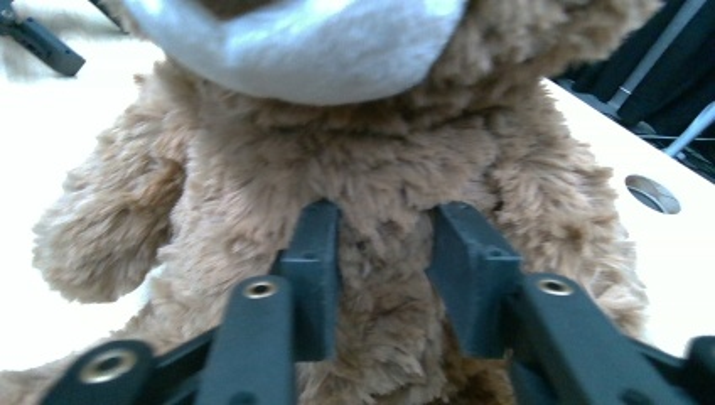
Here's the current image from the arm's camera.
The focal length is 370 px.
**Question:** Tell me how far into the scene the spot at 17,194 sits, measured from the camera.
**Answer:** 0.214 meters.

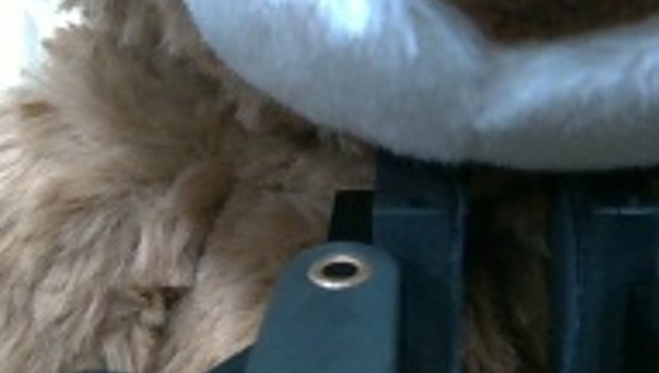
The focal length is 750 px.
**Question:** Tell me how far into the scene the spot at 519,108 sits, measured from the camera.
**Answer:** 0.071 meters.

